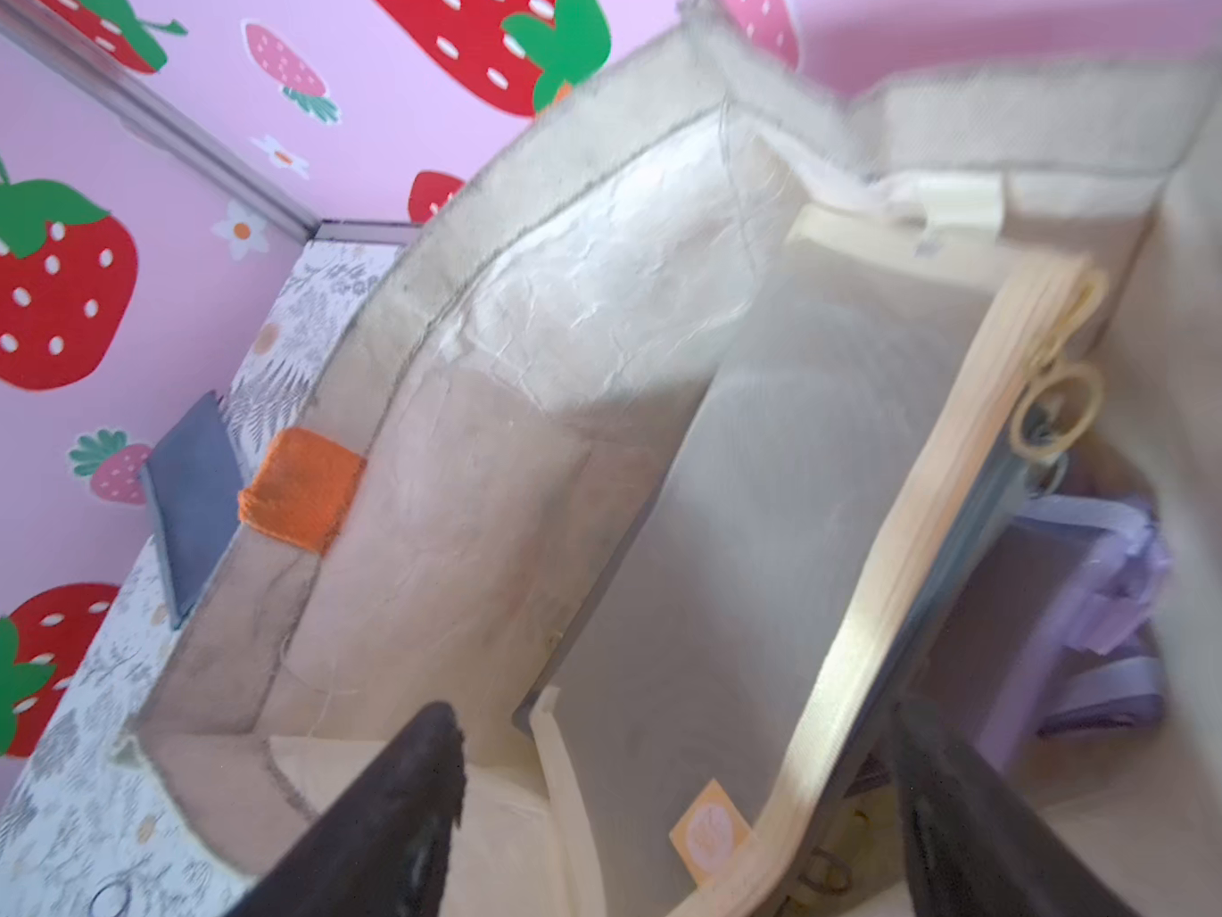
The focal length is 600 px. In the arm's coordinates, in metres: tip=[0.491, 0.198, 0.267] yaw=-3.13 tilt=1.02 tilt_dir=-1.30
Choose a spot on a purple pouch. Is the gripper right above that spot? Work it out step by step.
Purple pouch: at (1057, 596)
Where the gripper would land: (785, 746)
Error right in the picture: about 0.079 m
Error up in the picture: about 0.042 m
Picture right, in the arm's axes = (cos(yaw), sin(yaw)) = (cos(-3.13), sin(-3.13)) = (-1.000, -0.012)
Picture up, in the arm's axes = (-sin(yaw), cos(yaw)) = (0.012, -1.000)
Move = error right * picture right + error up * picture up = 0.079 * (-1.000, -0.012) + 0.042 * (0.012, -1.000) = (-0.078, -0.043) m
New position = tip + move = (0.491, 0.198) + (-0.078, -0.043) = (0.413, 0.155) m
Length of the move = sqrt((-0.078)^2 + (-0.043)^2) = 0.089 m
Lined up (within 0.02 m)? 0.089 >= 0.02, so no
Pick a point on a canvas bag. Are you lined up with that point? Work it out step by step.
Canvas bag: at (518, 318)
Where the gripper would land: (785, 746)
Error right in the picture: about -0.102 m
Error up in the picture: about 0.151 m
Picture right, in the arm's axes = (cos(yaw), sin(yaw)) = (cos(-3.13), sin(-3.13)) = (-1.000, -0.012)
Picture up, in the arm's axes = (-sin(yaw), cos(yaw)) = (0.012, -1.000)
Move = error right * picture right + error up * picture up = -0.102 * (-1.000, -0.012) + 0.151 * (0.012, -1.000) = (0.104, -0.150) m
New position = tip + move = (0.491, 0.198) + (0.104, -0.150) = (0.595, 0.048) m
Length of the move = sqrt(0.104^2 + (-0.150)^2) = 0.183 m
Lined up (within 0.02 m)? 0.183 >= 0.02, so no
